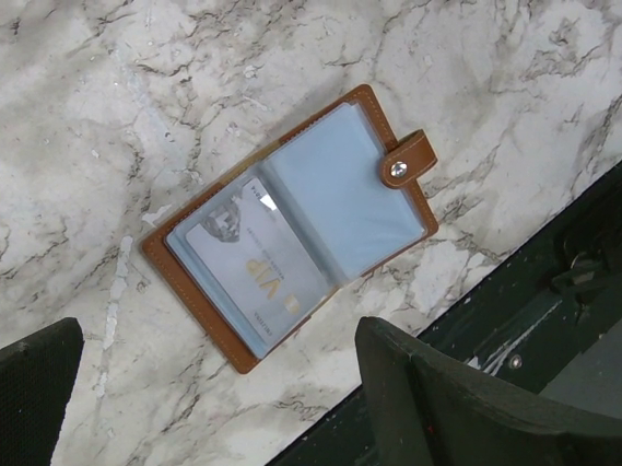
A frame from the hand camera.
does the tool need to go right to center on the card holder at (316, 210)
yes
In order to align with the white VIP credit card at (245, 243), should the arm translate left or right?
right
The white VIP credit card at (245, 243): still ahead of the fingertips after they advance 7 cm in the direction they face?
yes
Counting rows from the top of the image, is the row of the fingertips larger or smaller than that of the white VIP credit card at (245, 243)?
larger
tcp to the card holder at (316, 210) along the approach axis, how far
12.4 cm
